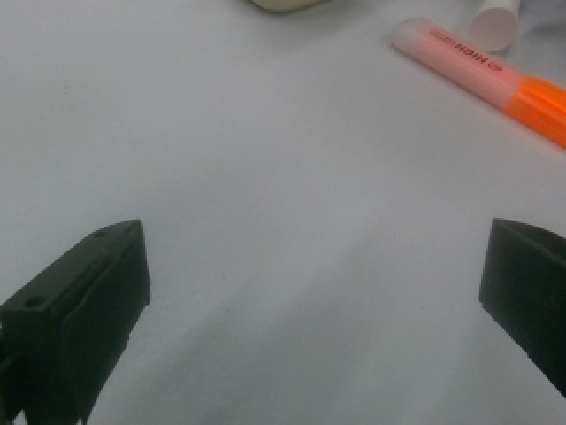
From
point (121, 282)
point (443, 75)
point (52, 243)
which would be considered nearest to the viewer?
point (121, 282)

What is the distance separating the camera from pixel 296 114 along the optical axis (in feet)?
0.648

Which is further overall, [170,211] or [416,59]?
[416,59]

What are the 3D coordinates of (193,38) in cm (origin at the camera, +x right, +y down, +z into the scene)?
(-5.5, -10.7, 23.3)

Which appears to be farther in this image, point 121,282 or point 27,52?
point 27,52

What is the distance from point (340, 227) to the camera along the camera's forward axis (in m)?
0.158

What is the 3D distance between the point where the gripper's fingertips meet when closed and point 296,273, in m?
0.034

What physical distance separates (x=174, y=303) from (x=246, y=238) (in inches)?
1.46

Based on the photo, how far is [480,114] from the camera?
0.676 ft

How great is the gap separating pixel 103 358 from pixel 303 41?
0.220 metres

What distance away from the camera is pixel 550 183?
0.179 m

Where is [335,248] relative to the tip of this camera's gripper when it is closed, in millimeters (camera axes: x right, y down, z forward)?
(13, 7, 38)

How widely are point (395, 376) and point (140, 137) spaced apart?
0.148 metres

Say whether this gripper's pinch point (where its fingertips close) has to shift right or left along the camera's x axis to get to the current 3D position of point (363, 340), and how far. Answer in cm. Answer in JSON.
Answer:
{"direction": "right", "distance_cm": 2.0}

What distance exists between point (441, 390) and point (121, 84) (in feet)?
0.667

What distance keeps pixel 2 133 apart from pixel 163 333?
5.13 inches

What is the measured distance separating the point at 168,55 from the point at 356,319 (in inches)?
7.10

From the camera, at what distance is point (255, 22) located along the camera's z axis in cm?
24.8

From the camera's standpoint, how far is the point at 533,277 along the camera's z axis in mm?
79

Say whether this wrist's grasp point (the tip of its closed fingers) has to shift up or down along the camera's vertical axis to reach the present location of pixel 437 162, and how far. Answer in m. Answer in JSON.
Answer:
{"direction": "up", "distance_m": 0.031}

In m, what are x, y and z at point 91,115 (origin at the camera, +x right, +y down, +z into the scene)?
(-0.095, -0.048, 0.188)

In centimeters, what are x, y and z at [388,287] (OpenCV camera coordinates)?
(3.9, 2.8, 14.3)

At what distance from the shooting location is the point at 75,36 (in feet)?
0.747

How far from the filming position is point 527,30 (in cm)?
26.2

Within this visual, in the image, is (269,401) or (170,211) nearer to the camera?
(269,401)

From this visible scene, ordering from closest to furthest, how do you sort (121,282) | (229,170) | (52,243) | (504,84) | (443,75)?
(121,282), (52,243), (229,170), (504,84), (443,75)

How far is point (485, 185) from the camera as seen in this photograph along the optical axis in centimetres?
17.6
